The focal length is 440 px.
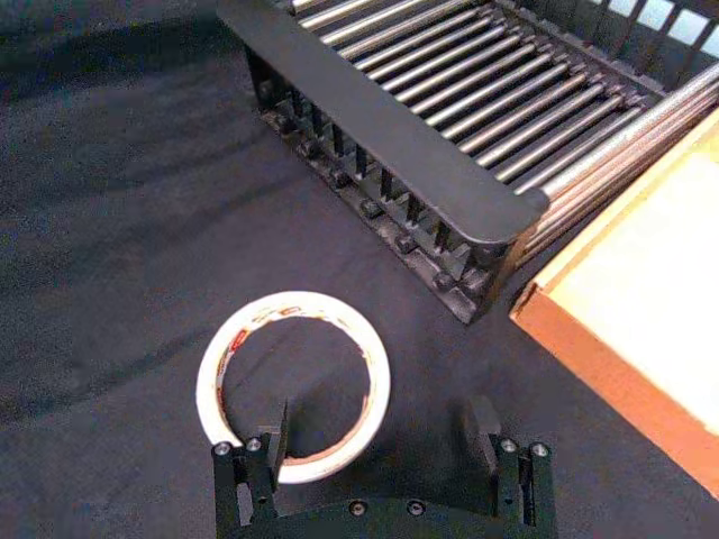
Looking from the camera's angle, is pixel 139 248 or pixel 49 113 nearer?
pixel 139 248

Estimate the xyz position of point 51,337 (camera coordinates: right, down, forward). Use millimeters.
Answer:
(-169, 33, 238)

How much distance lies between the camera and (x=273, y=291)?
252 millimetres

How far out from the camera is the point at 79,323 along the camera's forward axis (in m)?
0.243

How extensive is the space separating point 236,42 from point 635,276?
1.188ft

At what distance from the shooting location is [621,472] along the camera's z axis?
0.655 feet

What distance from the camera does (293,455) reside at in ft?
0.673

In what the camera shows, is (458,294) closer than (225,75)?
Yes

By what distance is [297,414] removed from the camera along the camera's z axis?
0.706 feet

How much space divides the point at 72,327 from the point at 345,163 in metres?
0.182

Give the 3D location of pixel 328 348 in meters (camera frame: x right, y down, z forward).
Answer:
(-0.018, 0.038, 0.233)

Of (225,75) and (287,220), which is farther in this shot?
(225,75)

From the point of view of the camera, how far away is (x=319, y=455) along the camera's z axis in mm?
198

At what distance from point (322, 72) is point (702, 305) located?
0.782ft

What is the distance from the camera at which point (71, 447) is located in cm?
20.8

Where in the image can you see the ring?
(294, 382)

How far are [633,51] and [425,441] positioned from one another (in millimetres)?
308

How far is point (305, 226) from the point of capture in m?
0.277
